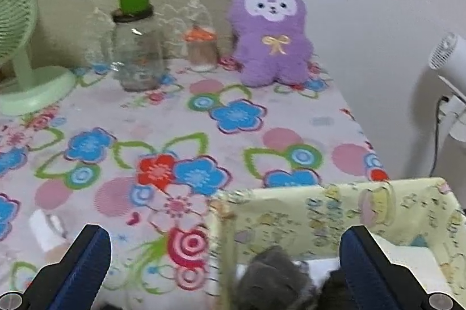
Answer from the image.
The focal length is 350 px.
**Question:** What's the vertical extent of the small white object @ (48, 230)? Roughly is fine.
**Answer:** Its top is 2 centimetres up.

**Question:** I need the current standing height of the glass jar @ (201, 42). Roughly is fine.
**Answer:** Its top is 8 centimetres up.

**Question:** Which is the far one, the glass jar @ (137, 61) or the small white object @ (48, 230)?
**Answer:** The glass jar.

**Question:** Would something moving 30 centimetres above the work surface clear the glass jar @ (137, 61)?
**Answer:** yes

